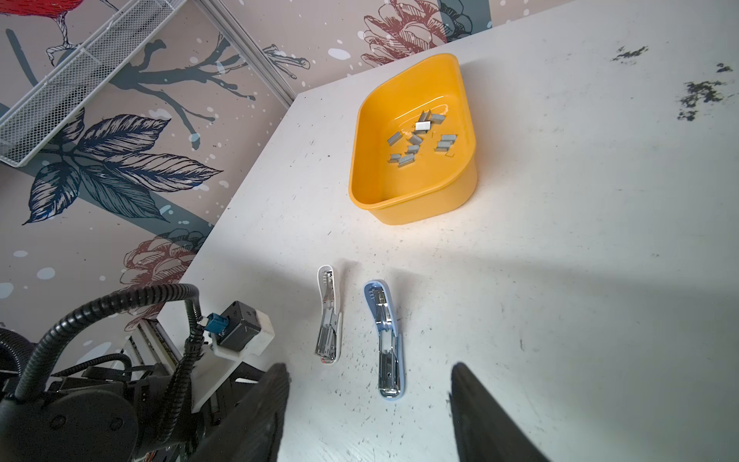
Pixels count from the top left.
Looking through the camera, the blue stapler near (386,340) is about 0.274 m away.
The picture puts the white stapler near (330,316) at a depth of 0.328 m.
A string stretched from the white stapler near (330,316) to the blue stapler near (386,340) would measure 0.086 m.
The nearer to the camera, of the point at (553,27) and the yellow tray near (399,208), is the yellow tray near (399,208).
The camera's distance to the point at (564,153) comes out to 0.284 m.
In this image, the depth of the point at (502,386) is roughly 0.218 m.
